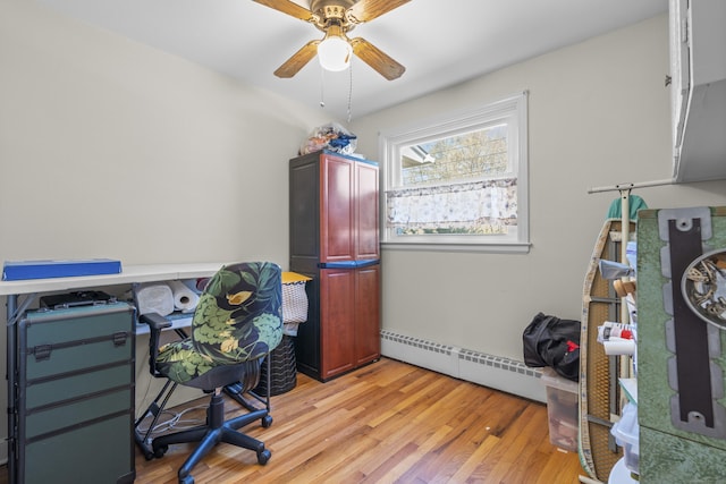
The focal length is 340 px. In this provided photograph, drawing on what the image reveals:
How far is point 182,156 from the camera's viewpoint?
239cm

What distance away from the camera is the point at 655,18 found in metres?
1.95

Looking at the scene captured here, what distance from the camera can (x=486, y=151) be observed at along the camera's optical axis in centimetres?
272

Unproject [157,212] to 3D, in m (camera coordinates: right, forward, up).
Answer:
(-1.37, 2.26, 0.20)

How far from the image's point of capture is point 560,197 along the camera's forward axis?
2289 millimetres

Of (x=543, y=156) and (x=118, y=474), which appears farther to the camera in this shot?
(x=543, y=156)

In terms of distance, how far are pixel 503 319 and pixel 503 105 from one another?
5.26 ft

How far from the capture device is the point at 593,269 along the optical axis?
68.2 inches

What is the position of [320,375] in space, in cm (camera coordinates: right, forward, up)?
(-34, 271, -107)

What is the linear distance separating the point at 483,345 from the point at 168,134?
2.77 metres

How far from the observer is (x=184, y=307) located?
1951 mm

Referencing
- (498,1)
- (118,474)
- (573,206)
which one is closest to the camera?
(118,474)

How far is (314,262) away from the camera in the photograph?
2.79 m

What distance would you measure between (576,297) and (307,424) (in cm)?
191

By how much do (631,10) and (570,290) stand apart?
1.67 metres

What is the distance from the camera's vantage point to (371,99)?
3.08 meters

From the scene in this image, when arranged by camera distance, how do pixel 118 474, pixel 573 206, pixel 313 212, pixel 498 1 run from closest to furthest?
pixel 118 474
pixel 498 1
pixel 573 206
pixel 313 212

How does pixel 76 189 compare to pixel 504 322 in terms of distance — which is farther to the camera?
pixel 504 322

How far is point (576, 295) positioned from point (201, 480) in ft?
7.83

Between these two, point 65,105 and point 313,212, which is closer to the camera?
point 65,105

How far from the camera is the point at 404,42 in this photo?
7.25 feet

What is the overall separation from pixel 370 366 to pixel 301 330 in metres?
0.71

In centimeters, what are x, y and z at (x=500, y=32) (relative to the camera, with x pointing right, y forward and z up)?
(85, 209, 129)
